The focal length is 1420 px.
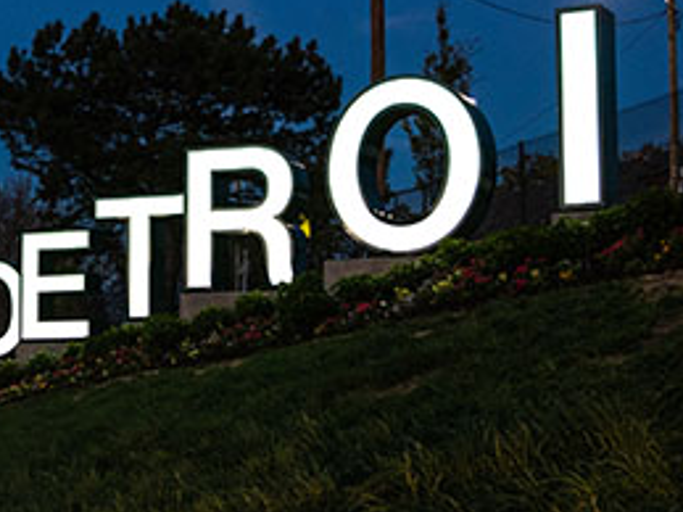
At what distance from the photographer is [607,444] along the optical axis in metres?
8.14

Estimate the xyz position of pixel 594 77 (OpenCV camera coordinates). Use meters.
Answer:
(3.77, -2.70, 22.39)

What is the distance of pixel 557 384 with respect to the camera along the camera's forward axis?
395 inches

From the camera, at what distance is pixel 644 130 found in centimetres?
2830

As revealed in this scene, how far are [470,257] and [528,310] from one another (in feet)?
21.8

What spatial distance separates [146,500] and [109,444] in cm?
335

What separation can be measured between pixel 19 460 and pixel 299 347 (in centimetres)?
435

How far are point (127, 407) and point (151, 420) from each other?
237 cm

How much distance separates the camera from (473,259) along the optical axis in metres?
20.4

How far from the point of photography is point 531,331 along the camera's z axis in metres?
12.9

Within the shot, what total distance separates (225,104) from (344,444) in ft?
147

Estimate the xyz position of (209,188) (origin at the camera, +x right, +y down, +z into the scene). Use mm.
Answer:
(-2832, -1447, 30491)

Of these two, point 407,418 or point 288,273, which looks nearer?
point 407,418

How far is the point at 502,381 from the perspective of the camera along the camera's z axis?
35.3ft

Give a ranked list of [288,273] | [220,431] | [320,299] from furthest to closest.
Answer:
1. [288,273]
2. [320,299]
3. [220,431]

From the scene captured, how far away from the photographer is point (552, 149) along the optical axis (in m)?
28.9

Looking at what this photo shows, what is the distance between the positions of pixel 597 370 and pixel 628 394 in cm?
105

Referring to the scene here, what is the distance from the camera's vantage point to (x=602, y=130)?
22.1m

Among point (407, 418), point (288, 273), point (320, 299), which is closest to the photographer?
point (407, 418)

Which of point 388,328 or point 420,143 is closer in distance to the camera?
point 388,328

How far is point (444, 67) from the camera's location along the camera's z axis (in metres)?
38.7

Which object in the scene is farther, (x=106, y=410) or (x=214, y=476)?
(x=106, y=410)

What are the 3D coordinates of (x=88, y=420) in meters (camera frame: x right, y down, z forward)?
(-3.11, 2.04, 17.26)
